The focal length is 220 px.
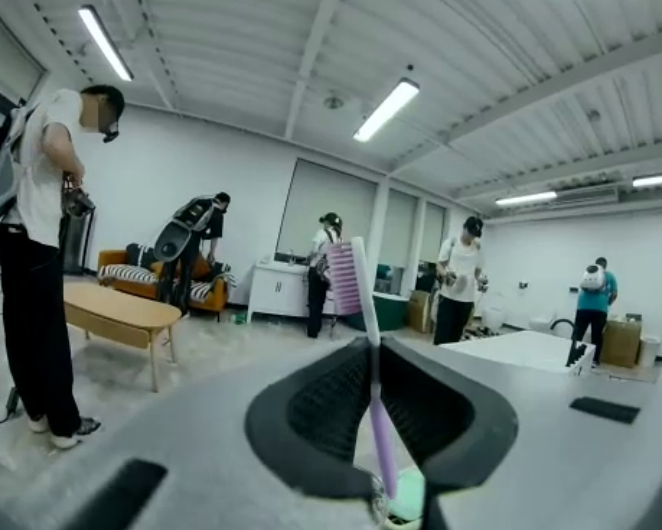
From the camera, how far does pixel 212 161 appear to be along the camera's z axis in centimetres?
291.7

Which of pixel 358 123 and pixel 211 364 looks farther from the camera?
pixel 358 123

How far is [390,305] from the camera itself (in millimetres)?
3356

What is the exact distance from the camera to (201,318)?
2.51 m

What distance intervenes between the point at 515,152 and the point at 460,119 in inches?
43.08

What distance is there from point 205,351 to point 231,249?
5.531 feet

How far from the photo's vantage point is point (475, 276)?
186.7 cm

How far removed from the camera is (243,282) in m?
3.24

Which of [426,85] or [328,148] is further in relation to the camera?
[328,148]

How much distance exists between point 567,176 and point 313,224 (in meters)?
4.07

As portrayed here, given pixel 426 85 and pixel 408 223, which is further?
pixel 408 223

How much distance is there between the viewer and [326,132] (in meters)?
2.92

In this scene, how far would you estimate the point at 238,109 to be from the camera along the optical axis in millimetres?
2636

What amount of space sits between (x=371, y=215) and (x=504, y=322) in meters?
3.84

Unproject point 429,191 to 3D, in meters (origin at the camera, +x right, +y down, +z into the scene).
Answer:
(1.936, -1.453, 3.865)

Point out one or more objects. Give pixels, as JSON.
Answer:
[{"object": "purple toothbrush", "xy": [358, 296]}]

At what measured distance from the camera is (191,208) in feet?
7.36

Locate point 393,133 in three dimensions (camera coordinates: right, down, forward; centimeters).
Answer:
(81.1, -180.4, 256.4)
